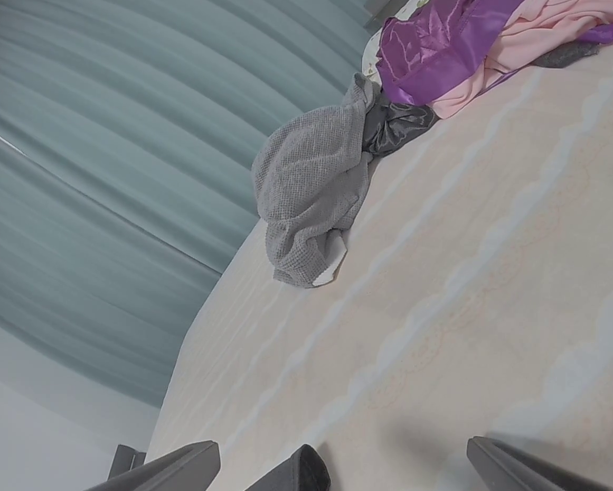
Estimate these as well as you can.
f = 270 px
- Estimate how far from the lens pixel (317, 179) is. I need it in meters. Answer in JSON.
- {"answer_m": 0.307}
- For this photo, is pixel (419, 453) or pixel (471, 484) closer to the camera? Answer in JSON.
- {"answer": "pixel (471, 484)"}
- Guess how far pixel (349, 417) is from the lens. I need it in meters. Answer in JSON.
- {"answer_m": 0.136}
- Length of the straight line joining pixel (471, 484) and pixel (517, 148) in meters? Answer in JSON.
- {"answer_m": 0.191}
